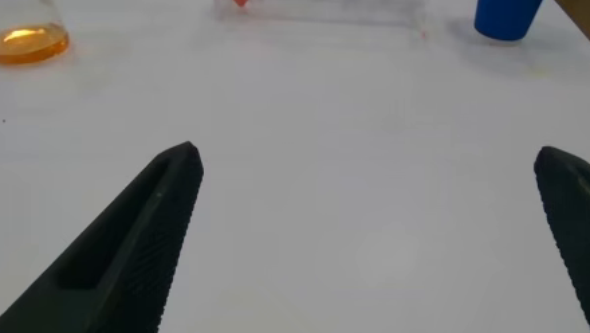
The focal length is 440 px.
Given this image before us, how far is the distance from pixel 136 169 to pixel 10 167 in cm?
9.1

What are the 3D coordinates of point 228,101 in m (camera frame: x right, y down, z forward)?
(-0.058, -0.058, 0.398)

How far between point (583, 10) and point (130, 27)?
2663 millimetres

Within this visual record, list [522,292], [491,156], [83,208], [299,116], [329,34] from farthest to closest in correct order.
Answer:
[329,34] → [299,116] → [491,156] → [83,208] → [522,292]

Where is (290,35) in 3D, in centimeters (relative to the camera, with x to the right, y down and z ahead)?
(-0.4, -14.5, 49.0)

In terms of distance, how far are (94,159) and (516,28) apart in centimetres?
43.0

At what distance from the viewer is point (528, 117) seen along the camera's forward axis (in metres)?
0.37

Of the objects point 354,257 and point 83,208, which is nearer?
point 354,257

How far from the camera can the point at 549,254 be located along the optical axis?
26.8 cm

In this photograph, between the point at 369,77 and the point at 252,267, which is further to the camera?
the point at 369,77

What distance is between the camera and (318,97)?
401 millimetres

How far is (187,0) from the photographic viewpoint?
560mm

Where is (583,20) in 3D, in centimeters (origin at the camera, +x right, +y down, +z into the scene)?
(155.7, -78.7, 221.2)

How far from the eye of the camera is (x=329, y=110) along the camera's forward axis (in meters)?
0.39

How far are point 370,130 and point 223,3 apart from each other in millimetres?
283

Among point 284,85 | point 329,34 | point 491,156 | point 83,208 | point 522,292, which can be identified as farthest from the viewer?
point 329,34

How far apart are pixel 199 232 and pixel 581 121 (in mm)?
340

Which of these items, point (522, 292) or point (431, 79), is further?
point (431, 79)

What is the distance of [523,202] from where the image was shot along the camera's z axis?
30.2cm

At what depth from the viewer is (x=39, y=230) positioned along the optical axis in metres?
0.29

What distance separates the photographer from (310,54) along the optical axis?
0.46 m

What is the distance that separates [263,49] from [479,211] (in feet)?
0.93

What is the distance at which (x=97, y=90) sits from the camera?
1.350ft
